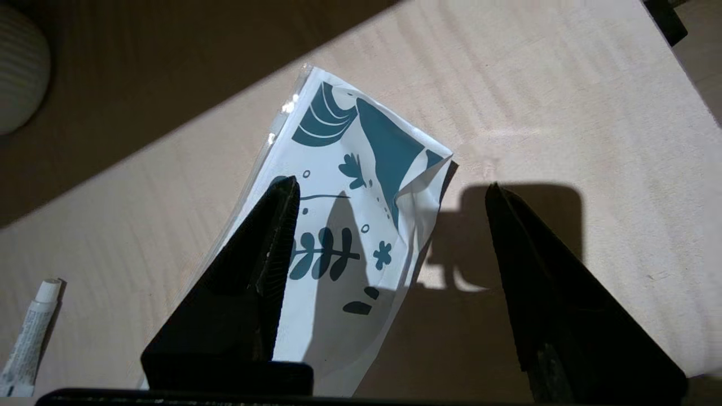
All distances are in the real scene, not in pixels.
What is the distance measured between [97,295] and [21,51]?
0.536 ft

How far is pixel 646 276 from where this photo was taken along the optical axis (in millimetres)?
144

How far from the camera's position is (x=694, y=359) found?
13.9 cm

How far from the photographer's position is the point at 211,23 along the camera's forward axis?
0.222m

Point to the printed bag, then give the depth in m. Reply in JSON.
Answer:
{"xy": [344, 225], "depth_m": 0.176}

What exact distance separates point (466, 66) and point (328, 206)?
94 millimetres

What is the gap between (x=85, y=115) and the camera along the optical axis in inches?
9.73

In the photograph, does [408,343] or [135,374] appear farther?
[135,374]

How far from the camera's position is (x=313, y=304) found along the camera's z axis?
180 mm

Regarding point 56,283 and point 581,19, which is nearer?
point 581,19

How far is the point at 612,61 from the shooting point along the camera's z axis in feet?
0.505

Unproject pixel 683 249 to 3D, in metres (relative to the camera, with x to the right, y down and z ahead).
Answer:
(0.125, 0.019, 0.141)

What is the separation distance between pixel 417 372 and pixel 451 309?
1.35 inches

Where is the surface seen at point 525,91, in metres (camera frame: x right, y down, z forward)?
(0.074, -0.049, 0.164)

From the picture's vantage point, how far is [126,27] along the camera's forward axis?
0.244m

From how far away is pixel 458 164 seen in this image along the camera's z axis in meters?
0.171

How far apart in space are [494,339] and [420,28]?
152 millimetres
